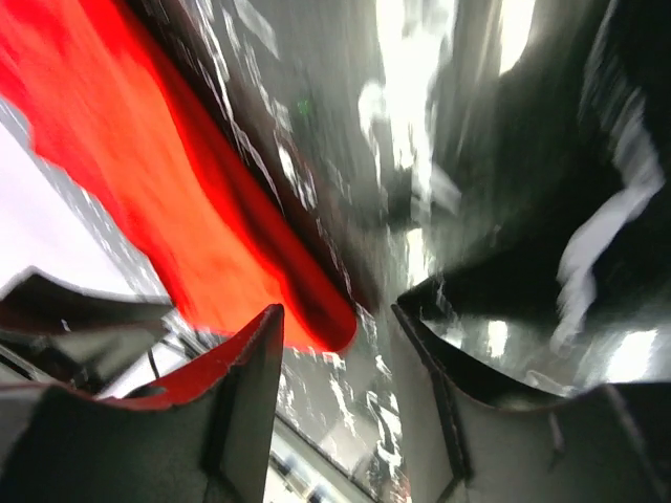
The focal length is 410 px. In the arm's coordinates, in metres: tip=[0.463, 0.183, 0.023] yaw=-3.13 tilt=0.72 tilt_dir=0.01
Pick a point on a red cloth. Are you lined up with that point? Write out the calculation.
Red cloth: pixel (115, 117)
Where the gripper would land if lowered straight down: (360, 284)
Gap right in the image: about -0.135 m
Gap up in the image: about 0.026 m
Image right, in the arm's axes = (cos(yaw), sin(yaw)) = (cos(-3.13), sin(-3.13)) = (-1.000, -0.012)
Image up, in the arm's axes = (-sin(yaw), cos(yaw)) = (0.012, -1.000)
Move = gap right * image right + gap up * image up = -0.135 * (-1.000, -0.012) + 0.026 * (0.012, -1.000) = (0.135, -0.024) m
Goal = tip + move = (0.463, 0.183) + (0.135, -0.024) = (0.598, 0.159) m
Distance to move = sqrt(0.135^2 + (-0.024)^2) = 0.137 m
Lined up (within 0.02 m)? 0.137 >= 0.02, so no
